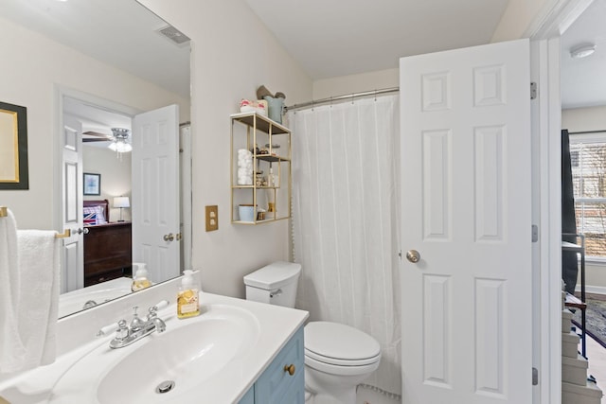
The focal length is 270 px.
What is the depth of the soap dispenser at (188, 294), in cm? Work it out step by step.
Edges: (187, 269), (188, 317)
True span ≈ 18.0 cm
Span in the image = √((188 − 187)² + (317 − 269)²) = 48 px
Distance from the camera = focal length × true span ÷ span in the image = 270 × 18.0 ÷ 48 = 101.2 cm
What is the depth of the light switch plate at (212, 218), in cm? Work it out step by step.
Edges: (211, 205), (212, 231)
True span ≈ 13.0 cm
Span in the image = √((212 − 211)² + (231 − 205)²) = 26 px
Distance from the camera = focal length × true span ÷ span in the image = 270 × 13.0 ÷ 26 = 135.0 cm
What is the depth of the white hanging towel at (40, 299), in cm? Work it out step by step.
Edges: (36, 229), (36, 367)
True span ≈ 29.6 cm
Span in the image = 367 − 229 = 138 px
Distance from the camera = focal length × true span ÷ span in the image = 270 × 29.6 ÷ 138 = 57.9 cm
